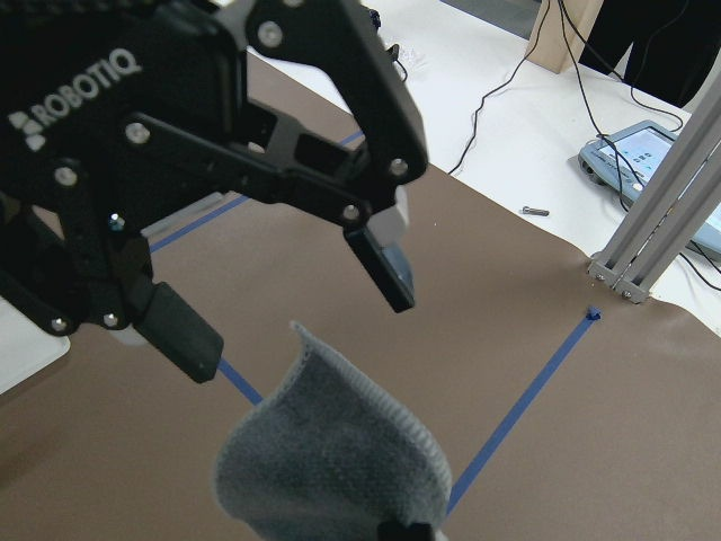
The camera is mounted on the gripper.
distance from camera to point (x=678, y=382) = 52.6cm
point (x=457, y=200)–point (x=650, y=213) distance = 23.3cm
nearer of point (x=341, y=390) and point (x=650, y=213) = Point (x=341, y=390)
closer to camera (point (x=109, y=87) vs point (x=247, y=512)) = Point (x=109, y=87)
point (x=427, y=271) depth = 59.5cm
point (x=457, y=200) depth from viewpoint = 68.3cm
